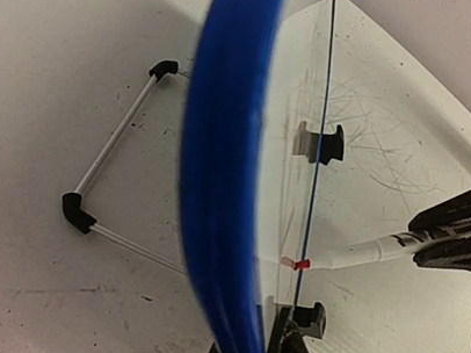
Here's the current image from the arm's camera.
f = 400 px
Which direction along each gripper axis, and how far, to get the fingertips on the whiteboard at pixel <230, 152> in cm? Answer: Should be 0 cm to the left, 7 cm up and 2 cm back.
